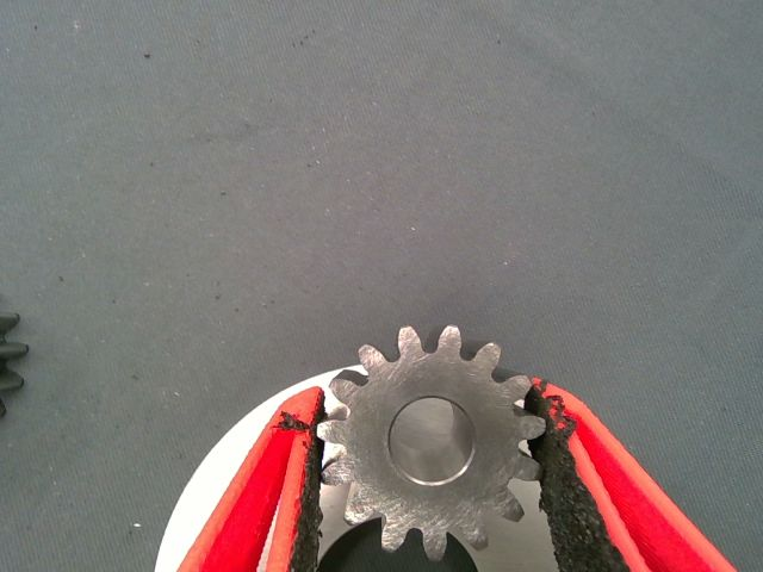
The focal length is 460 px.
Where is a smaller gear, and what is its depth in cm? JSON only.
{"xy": [432, 441], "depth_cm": 8.4}
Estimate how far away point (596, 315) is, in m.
0.15
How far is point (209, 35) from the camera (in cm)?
14.8
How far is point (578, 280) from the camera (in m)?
0.15
